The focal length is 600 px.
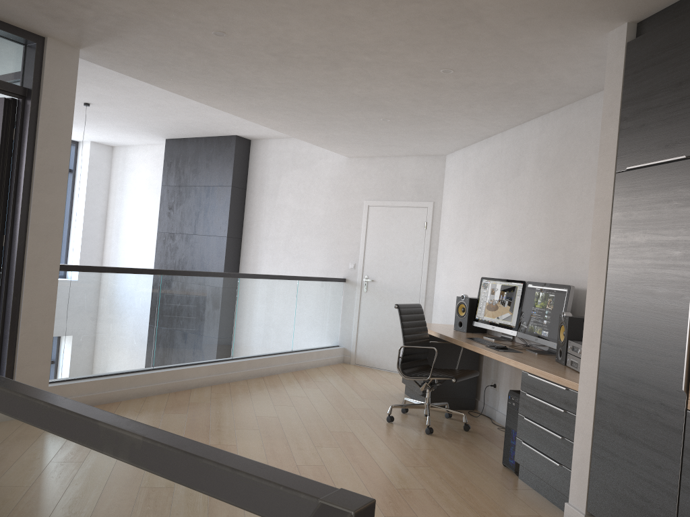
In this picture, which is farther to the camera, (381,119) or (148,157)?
(148,157)

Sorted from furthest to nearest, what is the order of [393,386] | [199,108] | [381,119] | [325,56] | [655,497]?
[199,108], [393,386], [381,119], [325,56], [655,497]

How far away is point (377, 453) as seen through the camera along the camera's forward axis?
13.6ft

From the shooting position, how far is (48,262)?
4.32 metres

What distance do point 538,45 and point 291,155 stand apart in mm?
5244

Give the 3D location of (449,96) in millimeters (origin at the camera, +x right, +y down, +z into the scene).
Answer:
(837, -1294, 4773)

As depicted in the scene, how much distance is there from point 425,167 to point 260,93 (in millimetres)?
2755

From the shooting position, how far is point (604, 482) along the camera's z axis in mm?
3017

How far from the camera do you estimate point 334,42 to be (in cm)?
382

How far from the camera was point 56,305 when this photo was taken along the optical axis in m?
4.50

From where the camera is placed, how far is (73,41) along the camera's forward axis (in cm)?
425

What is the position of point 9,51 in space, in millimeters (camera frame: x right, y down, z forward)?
(-2325, -1437, 4145)

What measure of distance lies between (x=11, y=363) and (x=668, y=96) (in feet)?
14.3

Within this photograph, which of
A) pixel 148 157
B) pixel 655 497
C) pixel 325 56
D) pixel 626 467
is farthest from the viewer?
pixel 148 157

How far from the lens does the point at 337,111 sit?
219 inches

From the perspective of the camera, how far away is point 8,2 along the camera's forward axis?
3637 mm

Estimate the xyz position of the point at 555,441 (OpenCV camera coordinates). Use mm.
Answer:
(1218, 1059, 3458)

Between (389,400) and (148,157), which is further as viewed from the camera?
(148,157)

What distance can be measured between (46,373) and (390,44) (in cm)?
336

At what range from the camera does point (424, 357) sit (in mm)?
5341

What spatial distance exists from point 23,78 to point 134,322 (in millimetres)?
2076

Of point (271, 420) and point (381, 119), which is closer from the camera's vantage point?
point (271, 420)

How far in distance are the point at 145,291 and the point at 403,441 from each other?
2.52 metres
